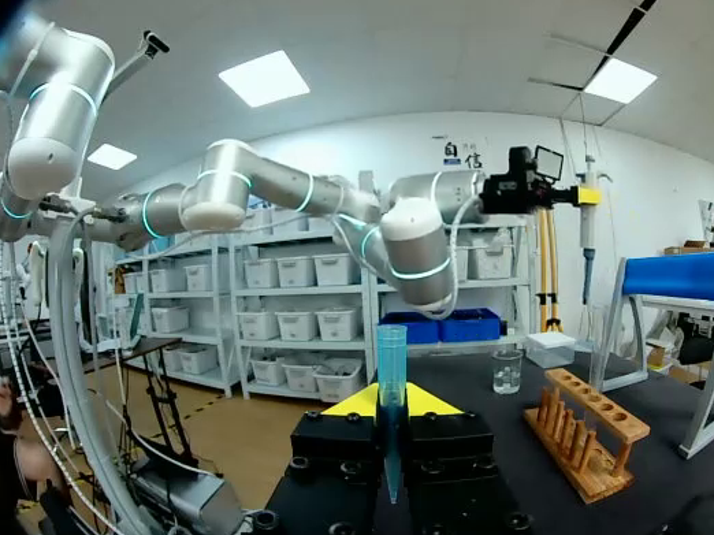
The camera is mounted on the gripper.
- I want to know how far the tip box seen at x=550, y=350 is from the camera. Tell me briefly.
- Depth: 0.58 m.
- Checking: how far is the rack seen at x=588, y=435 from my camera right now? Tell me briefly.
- Close to 0.19 m.
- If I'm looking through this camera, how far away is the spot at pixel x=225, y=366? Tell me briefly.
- About 2.33 m from the camera.
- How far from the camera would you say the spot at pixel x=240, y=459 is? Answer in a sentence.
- That's 1.32 m.
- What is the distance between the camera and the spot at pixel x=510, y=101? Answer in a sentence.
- The camera is 2.14 m from the spot at pixel x=510, y=101.
